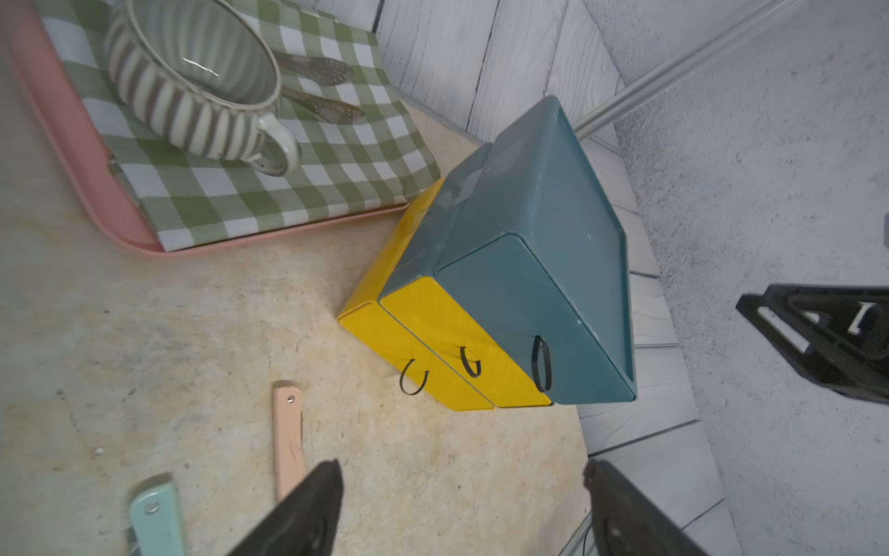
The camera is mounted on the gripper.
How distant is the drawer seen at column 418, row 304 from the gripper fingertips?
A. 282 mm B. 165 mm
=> B
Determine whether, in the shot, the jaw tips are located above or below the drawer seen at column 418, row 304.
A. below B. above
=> A
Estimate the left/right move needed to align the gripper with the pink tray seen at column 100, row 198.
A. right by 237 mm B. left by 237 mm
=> B
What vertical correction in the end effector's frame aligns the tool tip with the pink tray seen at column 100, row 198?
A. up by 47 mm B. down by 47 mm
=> A
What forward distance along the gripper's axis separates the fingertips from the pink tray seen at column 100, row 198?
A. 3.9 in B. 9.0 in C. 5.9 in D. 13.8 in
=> C
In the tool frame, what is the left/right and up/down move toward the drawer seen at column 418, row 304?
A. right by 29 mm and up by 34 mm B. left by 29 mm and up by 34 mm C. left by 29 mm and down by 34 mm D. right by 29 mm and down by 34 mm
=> C
